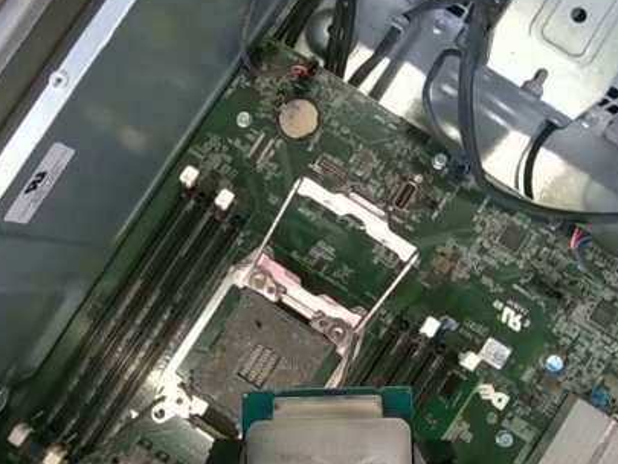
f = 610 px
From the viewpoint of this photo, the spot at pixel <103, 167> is 23.4 cm away.
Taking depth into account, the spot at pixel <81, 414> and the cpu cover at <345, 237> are 15.7 cm apart.
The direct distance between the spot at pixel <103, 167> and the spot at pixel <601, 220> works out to 23.0 cm.
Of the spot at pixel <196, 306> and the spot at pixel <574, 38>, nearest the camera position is the spot at pixel <574, 38>.
